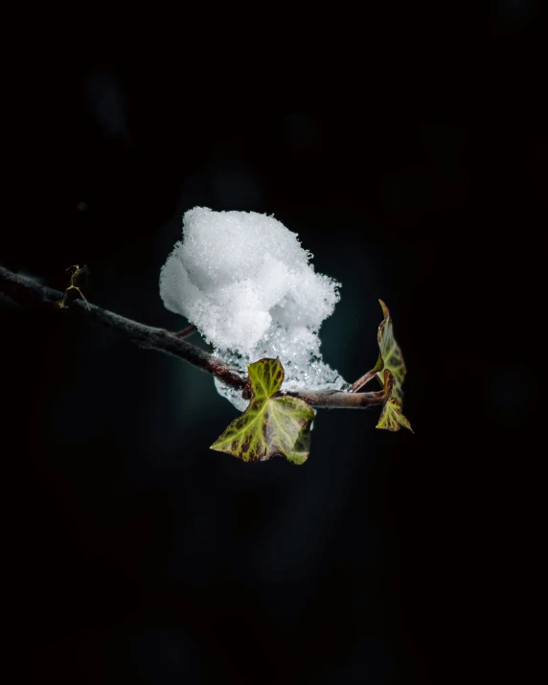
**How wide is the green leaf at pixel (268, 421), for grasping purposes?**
about 3.5 centimetres

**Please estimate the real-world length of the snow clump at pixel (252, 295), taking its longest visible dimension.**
about 9.2 centimetres

